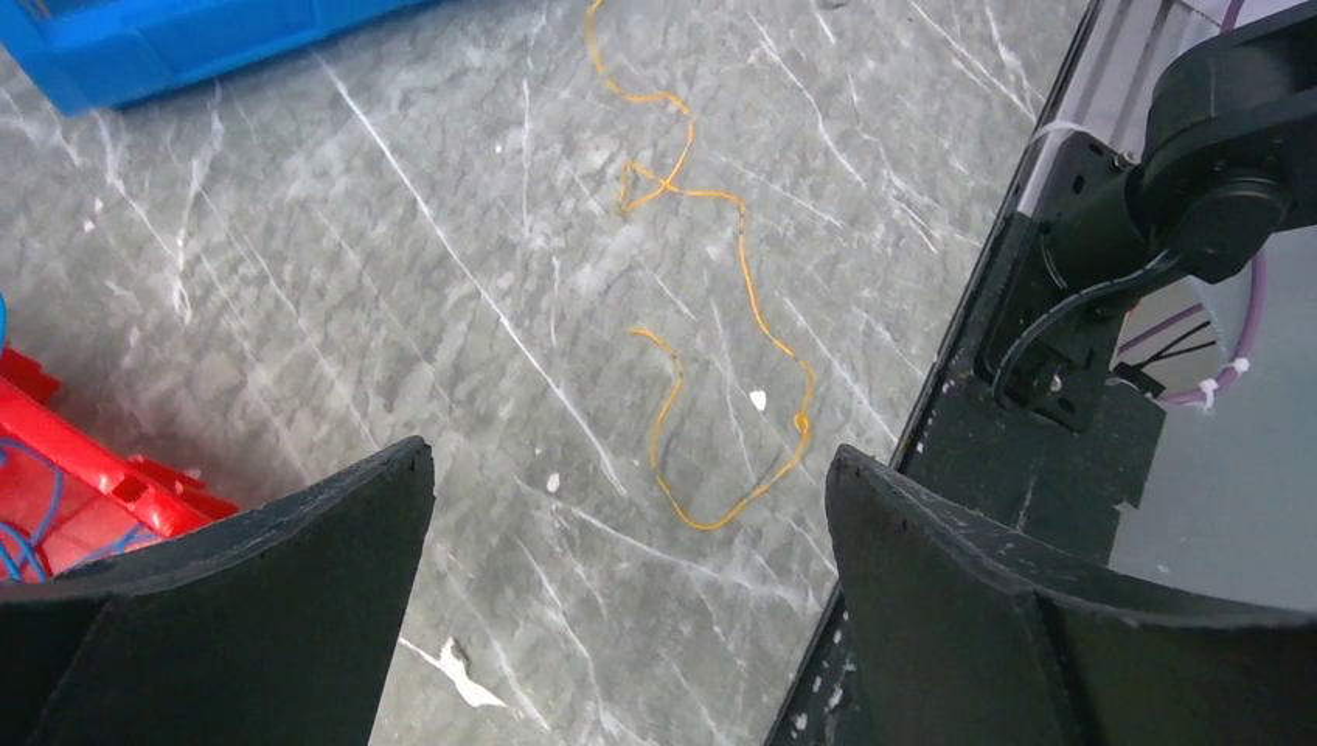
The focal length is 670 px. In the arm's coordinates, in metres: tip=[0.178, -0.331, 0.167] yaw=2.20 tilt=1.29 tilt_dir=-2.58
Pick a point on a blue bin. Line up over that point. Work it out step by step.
Blue bin: at (107, 53)
Going straight down, the gripper lands at: (564, 549)
Error right in the picture ~ -0.197 m
Error up in the picture ~ 0.175 m
Picture right, in the arm's axes = (cos(yaw), sin(yaw)) = (cos(2.20), sin(2.20)) = (-0.589, 0.808)
Picture up, in the arm's axes = (-sin(yaw), cos(yaw)) = (-0.808, -0.589)
Move = error right * picture right + error up * picture up = -0.197 * (-0.589, 0.808) + 0.175 * (-0.808, -0.589) = (-0.025, -0.262) m
Goal = tip + move = (0.178, -0.331) + (-0.025, -0.262) = (0.153, -0.593) m
Length of the move = sqrt((-0.025)**2 + (-0.262)**2) = 0.263 m
Lined up before moving (within 0.02 m)? 0.263 >= 0.02, so no
